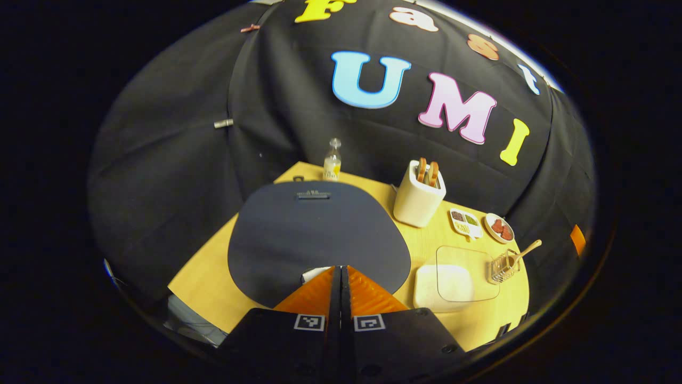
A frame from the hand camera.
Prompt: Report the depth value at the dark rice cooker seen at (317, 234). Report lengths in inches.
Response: 7.5 inches

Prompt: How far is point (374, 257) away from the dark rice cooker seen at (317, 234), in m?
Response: 0.071 meters

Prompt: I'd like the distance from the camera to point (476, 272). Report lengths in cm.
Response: 33.0 centimeters

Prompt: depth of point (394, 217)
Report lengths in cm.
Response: 55.1 centimeters

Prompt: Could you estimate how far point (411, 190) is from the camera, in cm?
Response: 46.6 centimeters

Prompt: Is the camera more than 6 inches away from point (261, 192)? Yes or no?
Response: Yes

